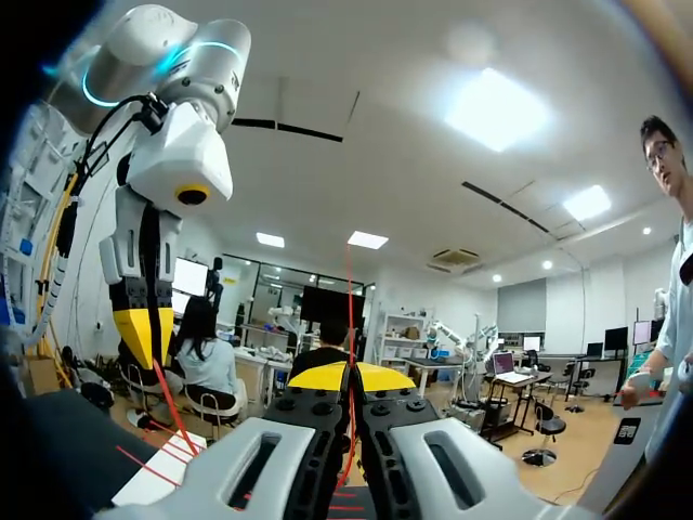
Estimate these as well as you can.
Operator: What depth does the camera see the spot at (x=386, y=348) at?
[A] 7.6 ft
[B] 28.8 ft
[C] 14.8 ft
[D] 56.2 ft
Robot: [C]
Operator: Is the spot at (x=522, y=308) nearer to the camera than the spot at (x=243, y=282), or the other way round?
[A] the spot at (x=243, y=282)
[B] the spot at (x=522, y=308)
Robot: [B]
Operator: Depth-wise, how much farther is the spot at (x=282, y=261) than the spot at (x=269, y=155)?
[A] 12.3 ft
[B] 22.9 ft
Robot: [A]
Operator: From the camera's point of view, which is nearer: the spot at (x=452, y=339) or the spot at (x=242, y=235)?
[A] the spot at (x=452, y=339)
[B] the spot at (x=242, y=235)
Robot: [A]
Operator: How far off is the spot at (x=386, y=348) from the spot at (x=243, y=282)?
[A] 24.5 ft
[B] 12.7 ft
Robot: [B]
